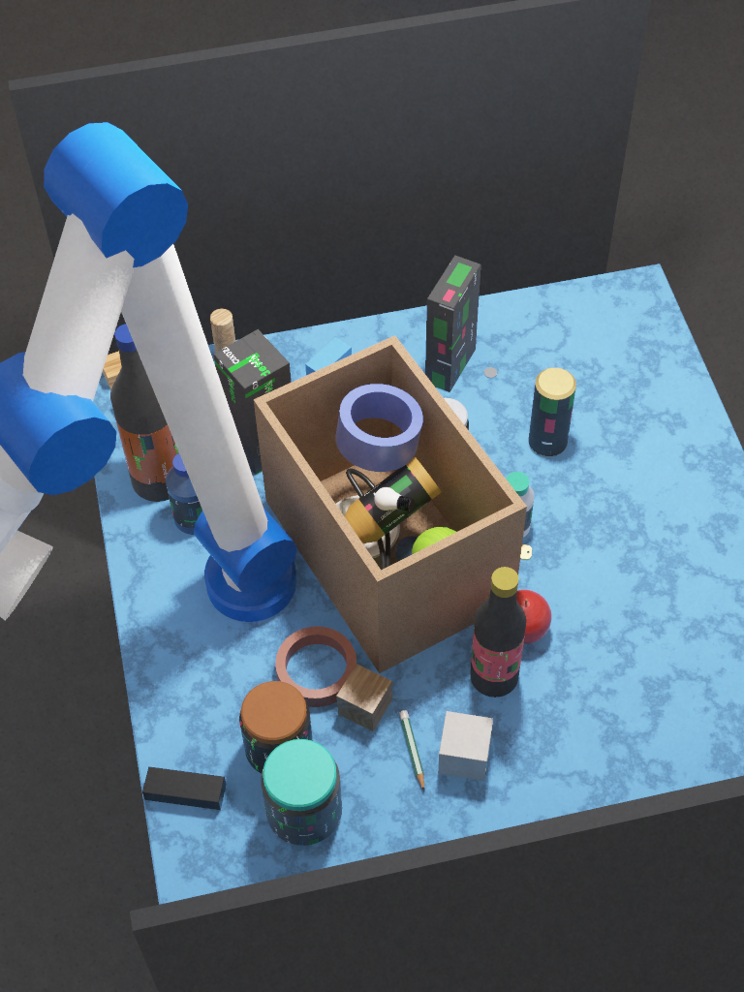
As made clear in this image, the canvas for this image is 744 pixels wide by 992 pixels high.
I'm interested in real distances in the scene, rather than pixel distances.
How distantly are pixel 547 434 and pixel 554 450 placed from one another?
3.9 centimetres

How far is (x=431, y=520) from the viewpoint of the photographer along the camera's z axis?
2036 millimetres

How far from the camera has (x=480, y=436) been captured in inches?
83.31

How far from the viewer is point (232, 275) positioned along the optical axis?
241.2 centimetres

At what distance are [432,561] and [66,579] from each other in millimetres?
1391

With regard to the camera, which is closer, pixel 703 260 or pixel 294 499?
pixel 294 499

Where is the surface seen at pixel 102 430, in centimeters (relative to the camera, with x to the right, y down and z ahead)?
(-23.6, -5.7, 135.1)

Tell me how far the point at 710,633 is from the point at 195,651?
0.647 metres

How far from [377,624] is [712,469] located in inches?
21.92

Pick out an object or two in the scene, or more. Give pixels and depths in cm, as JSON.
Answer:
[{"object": "box", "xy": [451, 323], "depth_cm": 203.8}, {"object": "cylinder", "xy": [222, 328], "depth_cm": 213.1}]

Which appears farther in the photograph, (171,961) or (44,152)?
(44,152)

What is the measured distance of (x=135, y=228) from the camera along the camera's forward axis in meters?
1.325

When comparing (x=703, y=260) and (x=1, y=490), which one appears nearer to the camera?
(x=1, y=490)

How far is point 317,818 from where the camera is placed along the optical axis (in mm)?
1726

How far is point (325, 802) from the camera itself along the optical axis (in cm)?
171.6

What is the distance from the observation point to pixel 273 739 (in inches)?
69.00

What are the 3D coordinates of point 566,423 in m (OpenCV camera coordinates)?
(0.257, -0.095, 2.040)

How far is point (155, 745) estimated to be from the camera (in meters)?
1.861
